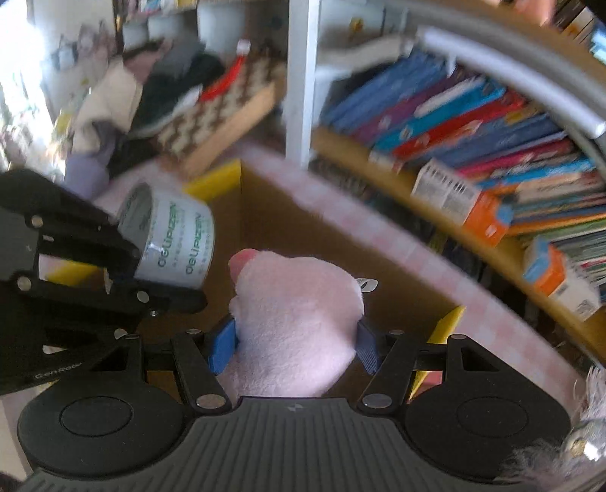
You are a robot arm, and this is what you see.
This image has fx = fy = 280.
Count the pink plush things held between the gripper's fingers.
There is one pink plush thing between the gripper's fingers.
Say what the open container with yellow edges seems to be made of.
Cardboard
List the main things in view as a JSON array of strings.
["black gripper", "pink plush toy", "open box with yellow edges", "white cylinder with green lettering", "books", "wooden shelf", "checkered board", "pink and white checked cloth", "small orange and white boxes", "pile of fabric"]
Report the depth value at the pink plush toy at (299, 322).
4.5 inches
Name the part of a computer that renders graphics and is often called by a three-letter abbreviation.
The GPU
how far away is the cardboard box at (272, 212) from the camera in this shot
10.5 inches
